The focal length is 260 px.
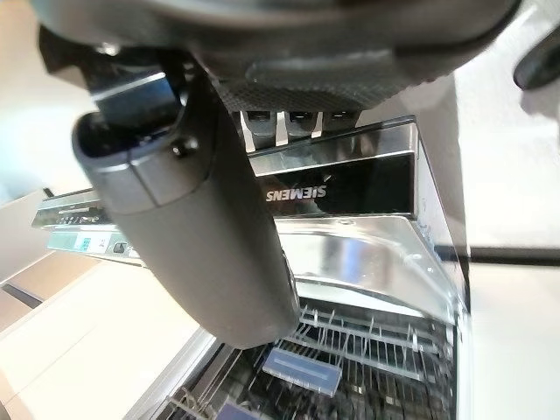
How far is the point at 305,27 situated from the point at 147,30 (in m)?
0.03

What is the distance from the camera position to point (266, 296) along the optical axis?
0.253 feet

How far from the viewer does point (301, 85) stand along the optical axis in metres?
0.06

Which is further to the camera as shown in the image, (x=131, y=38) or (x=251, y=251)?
(x=251, y=251)

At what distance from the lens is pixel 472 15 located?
0.04 m

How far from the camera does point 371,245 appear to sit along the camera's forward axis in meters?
0.13

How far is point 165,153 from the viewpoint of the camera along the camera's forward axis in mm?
48

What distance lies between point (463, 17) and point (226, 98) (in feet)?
0.18

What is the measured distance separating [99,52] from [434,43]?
0.06 meters

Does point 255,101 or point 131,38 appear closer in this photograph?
point 131,38

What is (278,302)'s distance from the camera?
0.08m

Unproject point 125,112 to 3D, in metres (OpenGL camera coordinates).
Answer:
(-0.029, 0.020, -0.050)

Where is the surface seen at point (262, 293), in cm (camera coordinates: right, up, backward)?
(-0.5, -2.1, -7.5)

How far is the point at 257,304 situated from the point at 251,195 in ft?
0.11

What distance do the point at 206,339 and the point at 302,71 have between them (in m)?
0.74

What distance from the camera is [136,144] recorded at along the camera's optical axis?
5.2 cm

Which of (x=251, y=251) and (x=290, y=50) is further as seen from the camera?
(x=251, y=251)

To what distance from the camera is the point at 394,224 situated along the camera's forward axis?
0.12 metres

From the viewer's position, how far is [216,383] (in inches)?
25.25

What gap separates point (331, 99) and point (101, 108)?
0.05 meters

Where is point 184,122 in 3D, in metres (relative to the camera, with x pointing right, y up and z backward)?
(-0.017, 0.017, -0.048)
